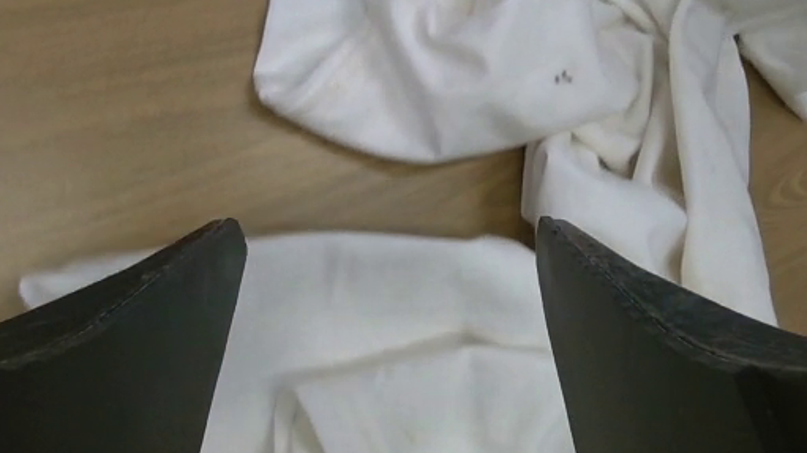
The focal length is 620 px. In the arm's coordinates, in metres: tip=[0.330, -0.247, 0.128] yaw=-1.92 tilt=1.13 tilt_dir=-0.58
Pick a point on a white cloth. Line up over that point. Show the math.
White cloth: at (389, 398)
Spot straight below the gripper: (287, 250)
Offset right in the picture ≈ 0.042 m
Offset up in the picture ≈ -0.058 m
Picture right, in the arm's axes = (cos(yaw), sin(yaw)) = (cos(-1.92), sin(-1.92)) = (-0.342, -0.940)
Picture up, in the arm's axes = (-sin(yaw), cos(yaw)) = (0.940, -0.342)
Move = offset right × picture right + offset up × picture up = 0.042 × (-0.342, -0.940) + (-0.058) × (0.940, -0.342) = (-0.069, -0.020) m
Goal = tip + move = (0.330, -0.247) + (-0.069, -0.020) = (0.261, -0.267) m
Length of the move = √((-0.069)² + (-0.020)²) = 0.072 m
Lined up before moving (within 0.02 m)? 0.072 ≥ 0.02, so no
